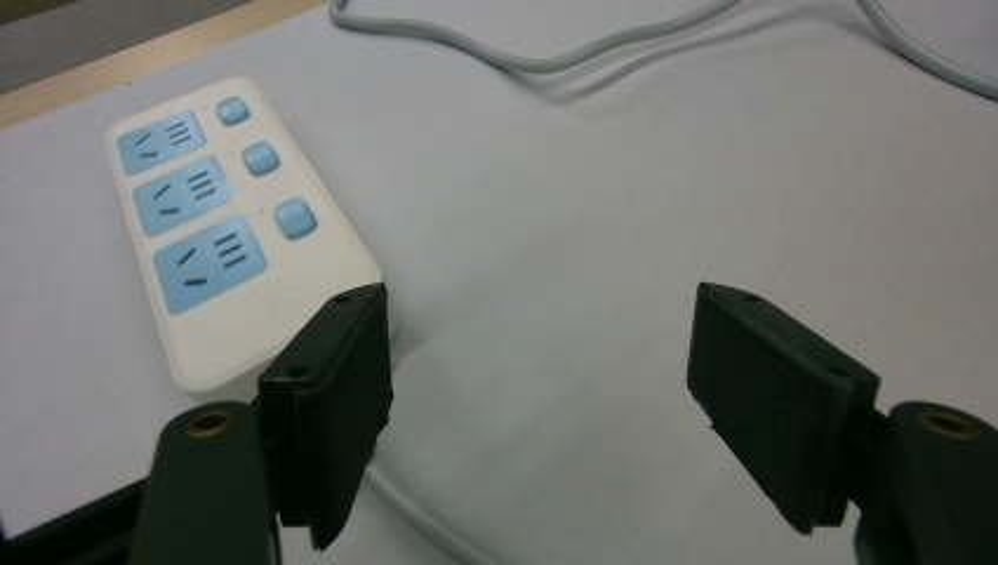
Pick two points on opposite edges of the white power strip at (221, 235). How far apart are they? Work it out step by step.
Physical size ≈ 7.0 cm
Edges: (143, 267), (329, 192)
Size in the image = sqrt((329 - 143)^2 + (267 - 192)^2) = 201 px
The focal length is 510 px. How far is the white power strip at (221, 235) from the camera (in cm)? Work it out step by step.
Depth = focal length * physical size / size in the image = 510 * 7.0 / 201 = 17.8 cm
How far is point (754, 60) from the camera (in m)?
0.288
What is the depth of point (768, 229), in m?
0.211
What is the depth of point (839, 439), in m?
0.067
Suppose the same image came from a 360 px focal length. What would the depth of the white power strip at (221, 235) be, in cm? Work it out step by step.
Depth = focal length * physical size / size in the image = 360 * 7.0 / 201 = 12.5 cm
